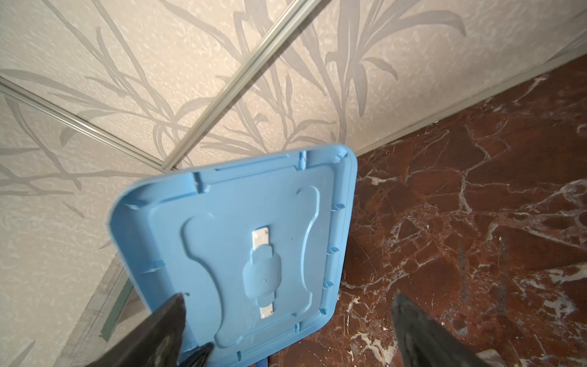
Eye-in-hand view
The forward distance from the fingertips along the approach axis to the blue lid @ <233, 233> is 12 cm.
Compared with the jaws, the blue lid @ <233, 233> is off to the left.
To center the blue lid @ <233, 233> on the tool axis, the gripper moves 5 cm to the left and 6 cm down.
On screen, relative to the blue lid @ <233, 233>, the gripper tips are lower.
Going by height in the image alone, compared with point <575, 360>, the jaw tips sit higher.
